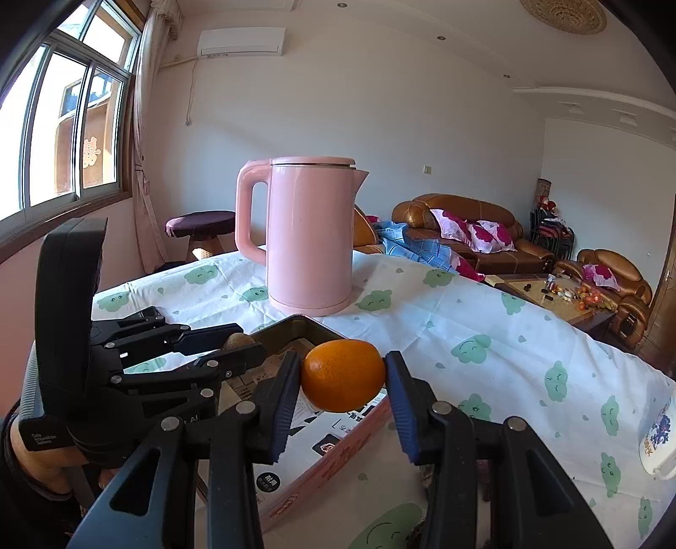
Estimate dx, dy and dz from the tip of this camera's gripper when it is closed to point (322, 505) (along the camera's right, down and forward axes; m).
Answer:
(-0.015, 0.125, 0.016)

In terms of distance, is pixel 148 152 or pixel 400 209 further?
pixel 400 209

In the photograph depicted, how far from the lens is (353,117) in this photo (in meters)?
2.143

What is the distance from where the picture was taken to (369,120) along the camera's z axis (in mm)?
2194

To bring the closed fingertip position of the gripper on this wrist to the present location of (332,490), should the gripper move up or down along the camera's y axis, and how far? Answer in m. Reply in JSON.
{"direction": "down", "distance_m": 0.119}

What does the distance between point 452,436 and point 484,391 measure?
0.834ft

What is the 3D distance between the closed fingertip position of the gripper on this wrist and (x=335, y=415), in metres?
0.128

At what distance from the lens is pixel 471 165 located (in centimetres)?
272.6

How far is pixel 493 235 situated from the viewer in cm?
247.4

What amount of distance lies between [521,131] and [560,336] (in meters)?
4.264

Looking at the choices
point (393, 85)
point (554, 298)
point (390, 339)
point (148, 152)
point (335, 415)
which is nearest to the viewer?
point (335, 415)

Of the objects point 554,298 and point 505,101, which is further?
point 505,101

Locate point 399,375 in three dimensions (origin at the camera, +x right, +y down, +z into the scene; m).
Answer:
(0.023, 0.033, 0.097)

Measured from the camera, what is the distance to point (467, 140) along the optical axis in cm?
257.1

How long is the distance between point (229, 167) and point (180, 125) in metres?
0.693

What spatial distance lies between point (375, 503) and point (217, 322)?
30.5cm

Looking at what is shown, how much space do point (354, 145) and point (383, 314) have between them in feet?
7.846

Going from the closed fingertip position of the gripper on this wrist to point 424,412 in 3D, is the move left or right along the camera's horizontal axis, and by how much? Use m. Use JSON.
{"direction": "right", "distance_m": 0.026}

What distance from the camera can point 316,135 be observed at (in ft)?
7.005

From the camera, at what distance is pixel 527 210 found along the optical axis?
10.904 ft

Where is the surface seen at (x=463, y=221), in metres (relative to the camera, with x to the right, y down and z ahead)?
(1.245, -0.701, 2.366)

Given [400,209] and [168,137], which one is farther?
[400,209]

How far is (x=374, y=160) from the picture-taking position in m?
2.405

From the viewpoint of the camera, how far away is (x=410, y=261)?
1.530 feet

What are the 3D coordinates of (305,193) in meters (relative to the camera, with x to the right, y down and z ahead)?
(-0.046, -0.127, 0.320)

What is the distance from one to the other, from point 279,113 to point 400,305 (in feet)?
7.695

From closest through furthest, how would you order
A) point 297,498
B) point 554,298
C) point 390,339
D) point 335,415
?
1. point 297,498
2. point 335,415
3. point 390,339
4. point 554,298
